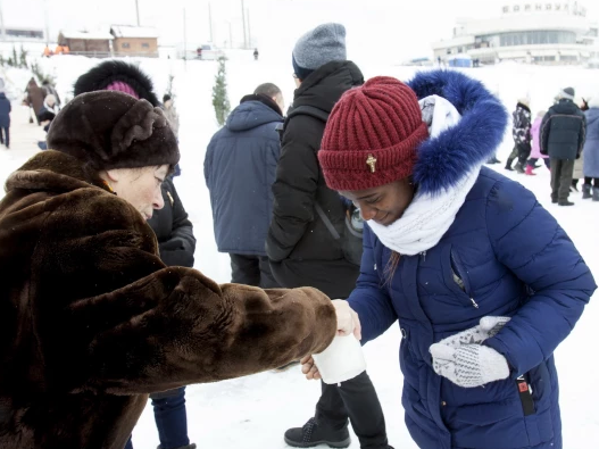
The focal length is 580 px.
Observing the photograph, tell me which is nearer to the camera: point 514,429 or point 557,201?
point 514,429

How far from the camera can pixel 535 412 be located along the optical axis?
1654 mm

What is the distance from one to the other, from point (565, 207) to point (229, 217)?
675 centimetres

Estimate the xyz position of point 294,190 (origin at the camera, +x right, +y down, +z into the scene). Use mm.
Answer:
(-23, -168, 2857)

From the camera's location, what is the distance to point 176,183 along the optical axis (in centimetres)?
983

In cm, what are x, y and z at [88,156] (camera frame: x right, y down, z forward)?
(-57, -18, 156)

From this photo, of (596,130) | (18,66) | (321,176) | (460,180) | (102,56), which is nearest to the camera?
(460,180)

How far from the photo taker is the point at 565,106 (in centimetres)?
909

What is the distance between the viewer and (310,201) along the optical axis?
113 inches

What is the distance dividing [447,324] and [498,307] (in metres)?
0.15

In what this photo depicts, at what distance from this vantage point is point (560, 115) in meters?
9.00

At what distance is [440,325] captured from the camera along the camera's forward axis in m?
1.70

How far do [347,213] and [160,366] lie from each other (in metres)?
1.81

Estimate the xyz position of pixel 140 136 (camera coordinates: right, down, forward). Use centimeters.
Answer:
(-46, -25, 168)

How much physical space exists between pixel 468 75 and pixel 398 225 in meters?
0.52

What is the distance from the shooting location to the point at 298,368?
3882mm

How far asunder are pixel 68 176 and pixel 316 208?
5.48ft

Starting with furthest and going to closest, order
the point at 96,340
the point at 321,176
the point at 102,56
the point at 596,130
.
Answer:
1. the point at 102,56
2. the point at 596,130
3. the point at 321,176
4. the point at 96,340

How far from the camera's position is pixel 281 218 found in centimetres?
292

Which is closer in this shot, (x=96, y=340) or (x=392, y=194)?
(x=96, y=340)

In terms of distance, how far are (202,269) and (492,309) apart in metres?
4.17

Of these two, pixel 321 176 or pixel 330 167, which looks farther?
pixel 321 176

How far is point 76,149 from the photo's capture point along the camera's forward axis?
61.2 inches
